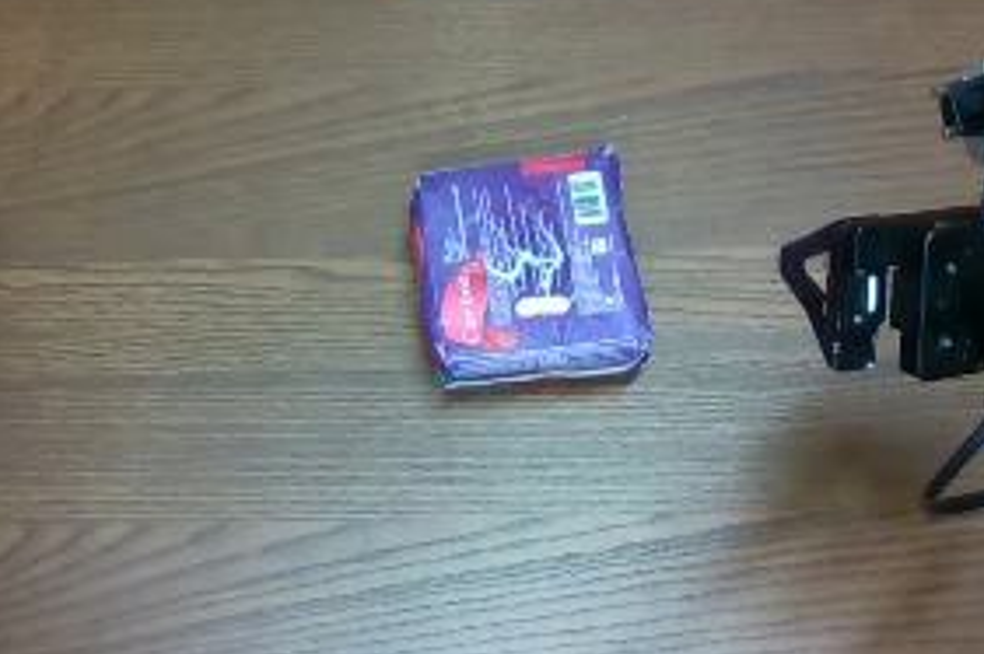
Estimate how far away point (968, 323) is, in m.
0.66
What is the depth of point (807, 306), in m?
0.72
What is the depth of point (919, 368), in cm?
66.2
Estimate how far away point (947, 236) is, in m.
0.65
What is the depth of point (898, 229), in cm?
66.2
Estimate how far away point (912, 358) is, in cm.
66.3
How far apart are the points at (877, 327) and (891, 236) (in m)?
0.04
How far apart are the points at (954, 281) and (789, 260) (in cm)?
8.8
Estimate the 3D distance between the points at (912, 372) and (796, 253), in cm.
8.4
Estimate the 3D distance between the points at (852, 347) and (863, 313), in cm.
1.8
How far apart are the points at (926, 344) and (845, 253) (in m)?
0.05
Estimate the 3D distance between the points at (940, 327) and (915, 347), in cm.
1.4
